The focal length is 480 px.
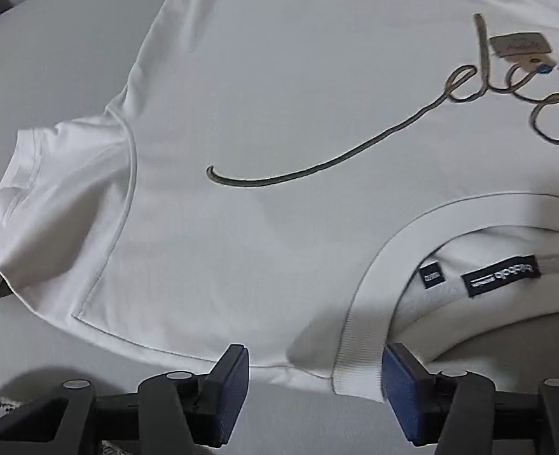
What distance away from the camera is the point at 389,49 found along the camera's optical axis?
33.5 centimetres

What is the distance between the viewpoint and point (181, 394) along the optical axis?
0.333 ft

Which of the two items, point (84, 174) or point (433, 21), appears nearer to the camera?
point (84, 174)

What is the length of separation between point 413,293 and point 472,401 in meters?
0.12

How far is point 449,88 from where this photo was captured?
11.68 inches

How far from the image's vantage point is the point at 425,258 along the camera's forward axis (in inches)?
8.51

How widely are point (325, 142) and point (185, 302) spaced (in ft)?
0.41

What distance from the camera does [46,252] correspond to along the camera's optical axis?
25.8 cm

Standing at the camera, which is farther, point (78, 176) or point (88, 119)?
point (88, 119)

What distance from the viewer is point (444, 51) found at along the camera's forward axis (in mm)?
322

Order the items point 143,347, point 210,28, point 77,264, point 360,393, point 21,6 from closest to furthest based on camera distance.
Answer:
point 360,393 < point 143,347 < point 77,264 < point 210,28 < point 21,6

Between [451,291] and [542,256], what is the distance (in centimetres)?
5.0

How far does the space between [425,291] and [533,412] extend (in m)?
0.12

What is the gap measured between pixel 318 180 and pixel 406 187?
1.91 inches

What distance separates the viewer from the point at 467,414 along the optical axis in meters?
0.08

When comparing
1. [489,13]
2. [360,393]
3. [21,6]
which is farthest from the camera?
[21,6]

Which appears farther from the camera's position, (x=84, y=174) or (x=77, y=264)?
(x=84, y=174)

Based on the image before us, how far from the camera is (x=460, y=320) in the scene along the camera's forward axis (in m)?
0.20

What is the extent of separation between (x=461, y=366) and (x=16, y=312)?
0.25m

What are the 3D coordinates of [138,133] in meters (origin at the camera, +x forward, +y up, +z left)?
(0.324, 0.066, 0.100)

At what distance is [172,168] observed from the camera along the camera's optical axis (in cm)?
29.4

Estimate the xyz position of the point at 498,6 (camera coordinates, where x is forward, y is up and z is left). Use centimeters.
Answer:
(35.2, 19.4, -18.6)

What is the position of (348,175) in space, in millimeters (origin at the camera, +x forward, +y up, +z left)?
(262, 29, -38)
